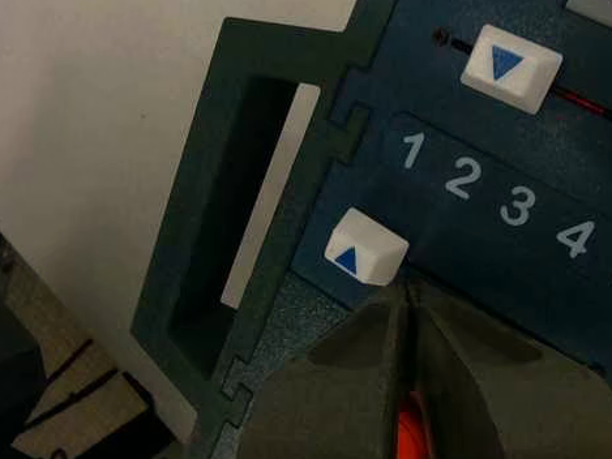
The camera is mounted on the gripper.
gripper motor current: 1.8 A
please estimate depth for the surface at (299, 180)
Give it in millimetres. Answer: 158 mm
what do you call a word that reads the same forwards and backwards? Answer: it's called a palindrome.
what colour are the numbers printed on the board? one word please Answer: white
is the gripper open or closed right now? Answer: closed or nearly closed
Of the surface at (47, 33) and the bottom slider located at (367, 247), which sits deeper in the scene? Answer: the surface at (47, 33)
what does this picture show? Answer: a close-up of a dark board with a handle cutout, white knobs marked with blue triangles and the numbers 1 to 4, with dark gripper fingers in front.
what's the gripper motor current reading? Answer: 1.8 A
